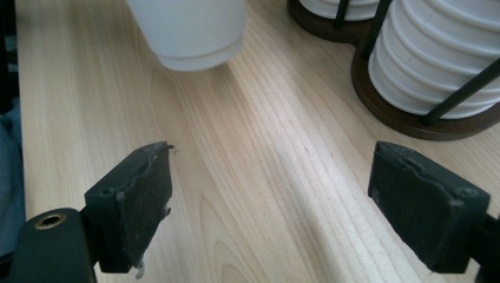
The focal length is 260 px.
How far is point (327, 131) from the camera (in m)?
0.186
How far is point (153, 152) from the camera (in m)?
0.085
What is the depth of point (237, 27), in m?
0.156
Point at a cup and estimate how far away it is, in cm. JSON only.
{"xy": [191, 28], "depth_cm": 14.1}
